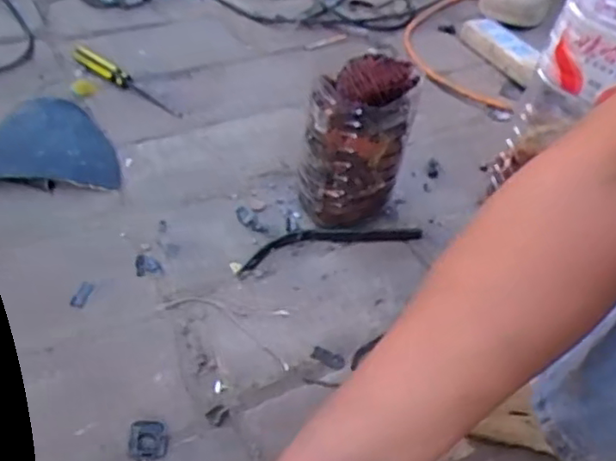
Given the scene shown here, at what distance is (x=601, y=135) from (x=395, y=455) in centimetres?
18.1

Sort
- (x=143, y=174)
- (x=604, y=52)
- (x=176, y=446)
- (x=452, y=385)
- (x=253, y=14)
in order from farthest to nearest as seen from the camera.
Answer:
(x=253, y=14) > (x=143, y=174) > (x=604, y=52) > (x=176, y=446) > (x=452, y=385)

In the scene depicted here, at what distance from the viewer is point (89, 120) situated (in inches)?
28.65

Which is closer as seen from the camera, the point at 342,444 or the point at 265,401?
the point at 342,444

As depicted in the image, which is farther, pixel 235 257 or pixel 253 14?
pixel 253 14

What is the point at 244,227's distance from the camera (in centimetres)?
65.1

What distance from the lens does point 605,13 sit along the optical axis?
60.7 cm

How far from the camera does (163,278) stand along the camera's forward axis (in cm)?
59.7

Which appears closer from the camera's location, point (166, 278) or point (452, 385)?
point (452, 385)

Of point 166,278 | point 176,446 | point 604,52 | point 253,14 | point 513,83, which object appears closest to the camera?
point 176,446

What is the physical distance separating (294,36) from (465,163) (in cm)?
33.5

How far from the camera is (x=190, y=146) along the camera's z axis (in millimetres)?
748

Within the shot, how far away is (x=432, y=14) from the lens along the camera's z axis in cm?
103.4

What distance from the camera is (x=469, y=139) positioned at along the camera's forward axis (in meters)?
0.80

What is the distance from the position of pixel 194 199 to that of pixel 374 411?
0.40m

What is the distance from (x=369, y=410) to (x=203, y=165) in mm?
458

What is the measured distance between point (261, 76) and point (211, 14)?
18.5 cm

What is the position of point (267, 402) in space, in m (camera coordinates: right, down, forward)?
(-0.032, 0.136, 0.509)

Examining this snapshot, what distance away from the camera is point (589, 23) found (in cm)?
54.9

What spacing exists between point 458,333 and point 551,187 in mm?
80

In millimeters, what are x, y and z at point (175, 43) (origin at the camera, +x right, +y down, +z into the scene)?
(-183, -259, 898)

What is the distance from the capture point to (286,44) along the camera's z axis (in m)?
0.92

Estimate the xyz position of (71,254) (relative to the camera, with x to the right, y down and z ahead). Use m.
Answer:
(-0.216, 0.022, 0.593)
